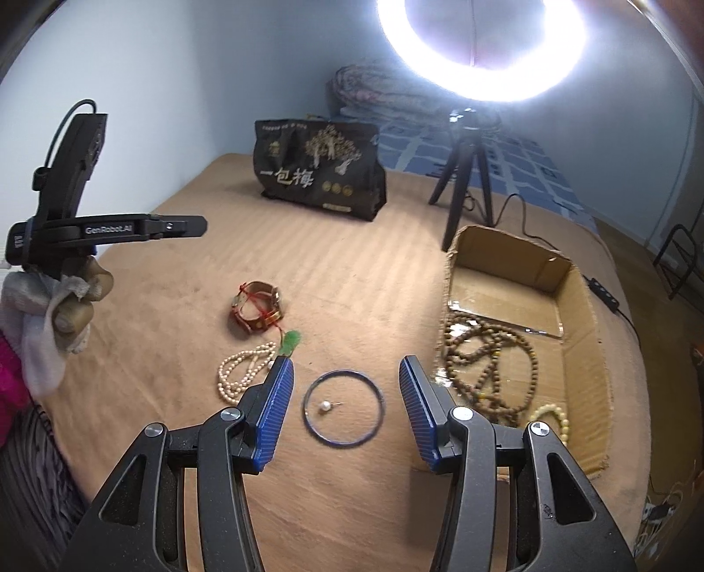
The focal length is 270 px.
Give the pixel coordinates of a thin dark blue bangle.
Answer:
(343, 409)

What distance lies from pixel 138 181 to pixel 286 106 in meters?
0.588

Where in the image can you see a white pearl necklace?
(244, 368)

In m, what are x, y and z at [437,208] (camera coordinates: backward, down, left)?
(-0.436, -0.146, -0.159)

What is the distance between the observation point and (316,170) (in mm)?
393

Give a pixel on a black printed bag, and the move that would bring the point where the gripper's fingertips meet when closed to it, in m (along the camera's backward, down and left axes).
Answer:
(319, 170), offset (-0.261, -0.227, 0.042)

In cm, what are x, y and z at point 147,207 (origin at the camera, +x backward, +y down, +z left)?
(-47.1, -19.2, 45.2)

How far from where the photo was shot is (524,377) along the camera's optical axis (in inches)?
8.57

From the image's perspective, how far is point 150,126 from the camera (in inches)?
15.24

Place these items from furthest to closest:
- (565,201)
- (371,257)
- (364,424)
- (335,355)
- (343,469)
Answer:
(565,201)
(371,257)
(335,355)
(364,424)
(343,469)

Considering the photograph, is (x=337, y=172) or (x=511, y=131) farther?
(x=511, y=131)

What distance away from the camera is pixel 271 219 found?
0.415 metres

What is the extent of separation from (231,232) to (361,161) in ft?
0.746

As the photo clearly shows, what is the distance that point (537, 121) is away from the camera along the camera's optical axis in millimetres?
972

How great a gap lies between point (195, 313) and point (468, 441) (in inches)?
12.30

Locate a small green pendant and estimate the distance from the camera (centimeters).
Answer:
(291, 341), 26.1 centimeters

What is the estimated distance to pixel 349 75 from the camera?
2.758 feet

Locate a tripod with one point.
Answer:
(467, 176)

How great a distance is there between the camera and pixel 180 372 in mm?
237

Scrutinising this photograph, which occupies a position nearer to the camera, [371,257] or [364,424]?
[364,424]

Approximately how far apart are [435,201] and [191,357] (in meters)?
0.443

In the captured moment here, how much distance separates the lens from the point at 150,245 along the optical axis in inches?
15.21

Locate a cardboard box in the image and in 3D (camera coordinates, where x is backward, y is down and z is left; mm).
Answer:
(568, 304), at (-246, 14, -268)
